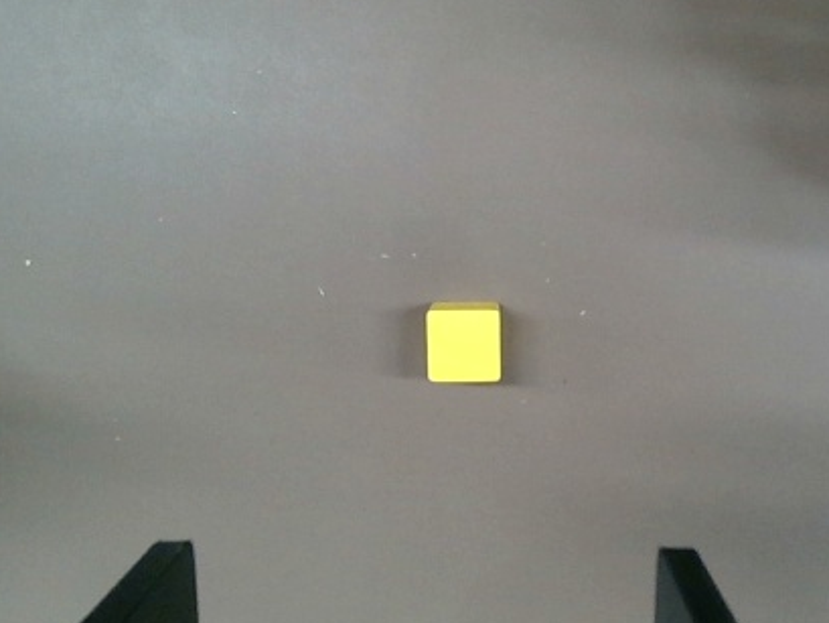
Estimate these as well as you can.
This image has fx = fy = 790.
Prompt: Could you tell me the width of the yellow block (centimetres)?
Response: 5.0

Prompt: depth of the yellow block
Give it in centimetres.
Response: 53.5

